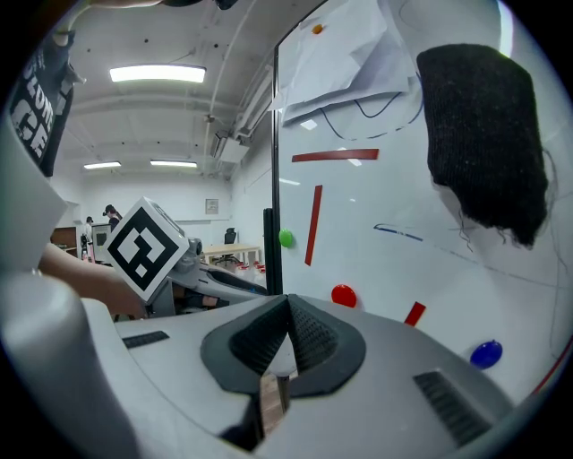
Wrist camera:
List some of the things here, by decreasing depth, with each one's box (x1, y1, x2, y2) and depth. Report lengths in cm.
1. black office chair: [215, 228, 240, 266], 414.2 cm
2. wooden table: [203, 244, 260, 265], 235.2 cm
3. green round magnet: [278, 229, 294, 248], 20.5 cm
4. red magnetic strip: [304, 185, 322, 266], 16.2 cm
5. red round magnet: [331, 284, 357, 307], 13.0 cm
6. red magnetic strip: [292, 149, 379, 162], 11.7 cm

